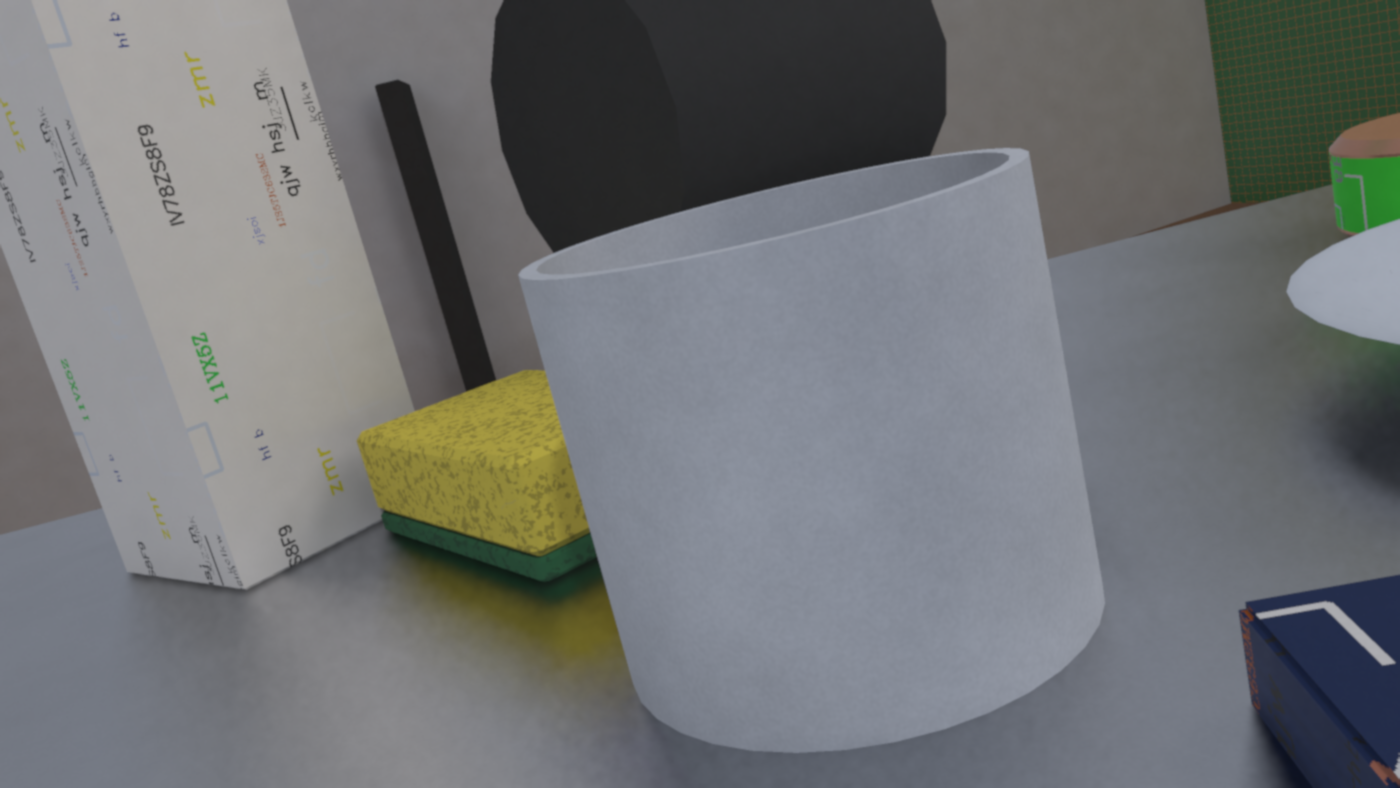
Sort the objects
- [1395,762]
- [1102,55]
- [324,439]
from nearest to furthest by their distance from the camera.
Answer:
[1395,762], [324,439], [1102,55]

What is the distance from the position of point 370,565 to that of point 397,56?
2781 millimetres

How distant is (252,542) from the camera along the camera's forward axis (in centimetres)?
31.5

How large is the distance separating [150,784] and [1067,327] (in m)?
0.289

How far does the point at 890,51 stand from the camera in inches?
14.26

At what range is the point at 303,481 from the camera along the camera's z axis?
32.8cm

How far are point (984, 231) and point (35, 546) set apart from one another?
399mm

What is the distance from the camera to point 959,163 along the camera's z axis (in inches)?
8.16

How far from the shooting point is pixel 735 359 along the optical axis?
15.6cm

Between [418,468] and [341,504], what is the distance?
2.01 inches

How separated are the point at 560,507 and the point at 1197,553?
0.136m

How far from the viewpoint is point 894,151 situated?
38.1cm

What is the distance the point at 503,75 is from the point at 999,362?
0.263m

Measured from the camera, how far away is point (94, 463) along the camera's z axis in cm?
34.6

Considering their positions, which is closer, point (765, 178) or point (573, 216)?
point (765, 178)

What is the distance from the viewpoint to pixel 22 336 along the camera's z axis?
2.622m

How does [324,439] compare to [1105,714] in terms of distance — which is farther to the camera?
[324,439]

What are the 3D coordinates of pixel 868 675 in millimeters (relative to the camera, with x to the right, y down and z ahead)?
(24, 41, 166)

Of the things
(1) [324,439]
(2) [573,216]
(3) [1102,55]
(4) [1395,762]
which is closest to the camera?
(4) [1395,762]

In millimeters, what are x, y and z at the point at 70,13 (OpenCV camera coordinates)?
(-155, -94, 283)

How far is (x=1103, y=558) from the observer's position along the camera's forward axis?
0.209m

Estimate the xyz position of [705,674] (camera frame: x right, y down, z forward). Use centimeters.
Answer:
(0.1, 4.3, 17.6)

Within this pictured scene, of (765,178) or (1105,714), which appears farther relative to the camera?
(765,178)
